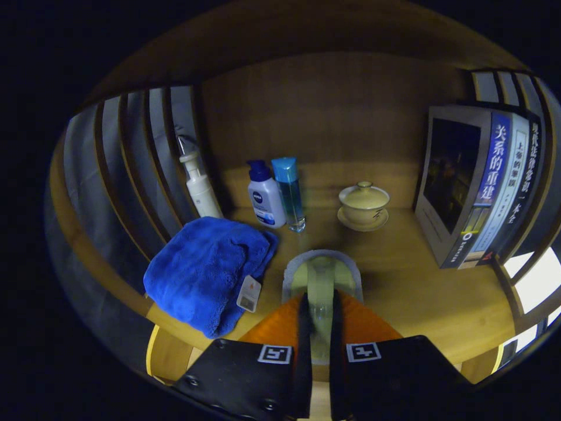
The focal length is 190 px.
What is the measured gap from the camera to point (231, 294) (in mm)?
201

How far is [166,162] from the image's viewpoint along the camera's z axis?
0.30 meters

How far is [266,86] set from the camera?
0.30 m

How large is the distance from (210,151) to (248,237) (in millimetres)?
295

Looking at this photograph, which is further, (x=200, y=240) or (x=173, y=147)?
(x=173, y=147)

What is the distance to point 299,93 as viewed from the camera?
289 millimetres

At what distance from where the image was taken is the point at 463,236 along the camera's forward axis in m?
0.15

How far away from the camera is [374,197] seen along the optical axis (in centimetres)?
28.1

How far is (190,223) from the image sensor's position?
30.8cm

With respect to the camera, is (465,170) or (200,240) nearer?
(465,170)

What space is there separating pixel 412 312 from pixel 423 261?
10.0cm

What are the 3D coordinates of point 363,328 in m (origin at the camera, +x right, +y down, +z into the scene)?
(0.037, 0.067, 0.070)

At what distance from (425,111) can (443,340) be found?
16.09 inches

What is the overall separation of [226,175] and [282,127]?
0.629 feet

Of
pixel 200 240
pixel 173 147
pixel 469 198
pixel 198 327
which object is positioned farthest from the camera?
pixel 173 147

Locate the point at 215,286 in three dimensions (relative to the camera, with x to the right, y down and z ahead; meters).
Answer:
(-0.077, 0.094, 0.189)

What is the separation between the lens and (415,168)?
292mm
